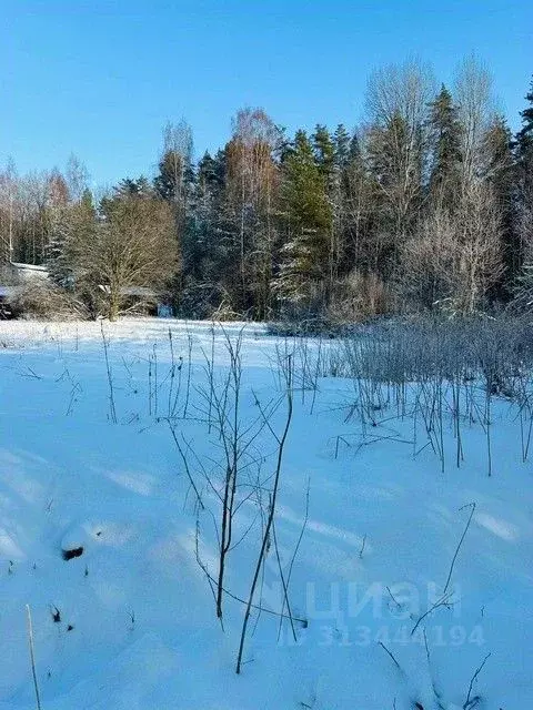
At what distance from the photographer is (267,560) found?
2.11m

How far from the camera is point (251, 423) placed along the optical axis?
138 inches

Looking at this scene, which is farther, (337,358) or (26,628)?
(337,358)

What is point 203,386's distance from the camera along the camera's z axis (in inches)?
199

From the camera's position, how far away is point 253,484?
8.46 feet

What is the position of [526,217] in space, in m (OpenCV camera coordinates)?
(8.93, -4.70, 16.70)

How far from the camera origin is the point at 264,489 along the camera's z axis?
249 centimetres

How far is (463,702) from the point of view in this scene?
5.30ft

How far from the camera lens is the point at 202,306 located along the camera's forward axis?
25.2m

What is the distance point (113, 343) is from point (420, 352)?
24.5 feet

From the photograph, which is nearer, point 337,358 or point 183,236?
point 337,358

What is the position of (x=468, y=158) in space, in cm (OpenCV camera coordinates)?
(853, -835, 2062)

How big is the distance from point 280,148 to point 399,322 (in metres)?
25.6

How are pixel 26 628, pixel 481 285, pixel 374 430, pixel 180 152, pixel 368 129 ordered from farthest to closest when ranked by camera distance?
pixel 180 152 > pixel 368 129 > pixel 481 285 > pixel 374 430 > pixel 26 628

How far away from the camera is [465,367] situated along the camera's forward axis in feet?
16.0

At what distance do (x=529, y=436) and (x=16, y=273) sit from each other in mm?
23706

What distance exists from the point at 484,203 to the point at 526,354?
51.4ft

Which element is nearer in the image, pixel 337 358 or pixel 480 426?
pixel 480 426

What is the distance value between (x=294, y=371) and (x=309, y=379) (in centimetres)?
63

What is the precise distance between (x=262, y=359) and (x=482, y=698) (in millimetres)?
6519

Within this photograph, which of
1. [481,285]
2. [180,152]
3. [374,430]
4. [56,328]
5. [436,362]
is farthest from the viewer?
[180,152]

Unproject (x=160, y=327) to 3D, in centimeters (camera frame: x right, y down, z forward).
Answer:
(-343, -88, 1576)

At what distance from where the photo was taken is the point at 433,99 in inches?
944
